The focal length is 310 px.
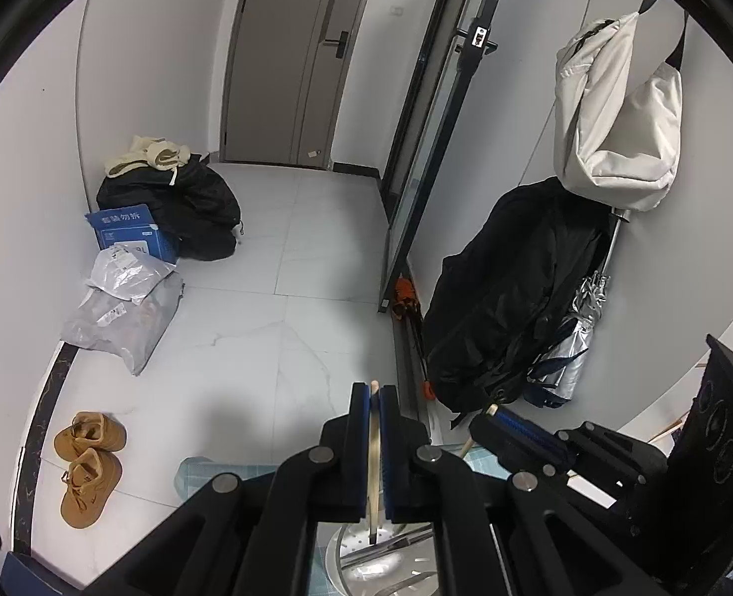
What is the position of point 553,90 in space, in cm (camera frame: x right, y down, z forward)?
(39.0, -44.9, 45.0)

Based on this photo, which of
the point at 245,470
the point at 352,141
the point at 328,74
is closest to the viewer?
the point at 245,470

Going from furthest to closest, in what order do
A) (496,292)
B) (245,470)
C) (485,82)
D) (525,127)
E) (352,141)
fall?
(352,141), (485,82), (525,127), (496,292), (245,470)

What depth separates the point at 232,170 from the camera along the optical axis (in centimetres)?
192.2

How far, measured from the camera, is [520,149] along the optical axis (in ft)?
1.949

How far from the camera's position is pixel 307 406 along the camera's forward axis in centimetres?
82.9

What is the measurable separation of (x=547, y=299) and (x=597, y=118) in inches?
9.81

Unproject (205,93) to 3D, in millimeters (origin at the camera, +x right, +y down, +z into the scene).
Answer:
(-1085, -1406, 1527)

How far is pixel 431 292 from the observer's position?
3.541 ft

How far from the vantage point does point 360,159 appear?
220.5cm

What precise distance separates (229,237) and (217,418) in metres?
0.742

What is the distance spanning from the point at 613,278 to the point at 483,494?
0.461m

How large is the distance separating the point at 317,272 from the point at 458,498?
1.247m

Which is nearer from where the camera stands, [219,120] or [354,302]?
[354,302]

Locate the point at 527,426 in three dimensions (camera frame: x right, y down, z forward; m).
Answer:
(0.082, 0.064, 0.132)

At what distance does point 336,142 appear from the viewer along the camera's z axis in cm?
209.2

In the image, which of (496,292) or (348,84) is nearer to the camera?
(496,292)

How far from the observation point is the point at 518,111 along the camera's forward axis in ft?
1.913

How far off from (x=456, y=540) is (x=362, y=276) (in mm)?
1282

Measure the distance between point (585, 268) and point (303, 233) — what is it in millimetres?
1320

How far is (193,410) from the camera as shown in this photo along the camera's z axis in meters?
0.723

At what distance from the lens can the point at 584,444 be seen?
4.79 inches

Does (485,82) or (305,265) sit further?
(305,265)
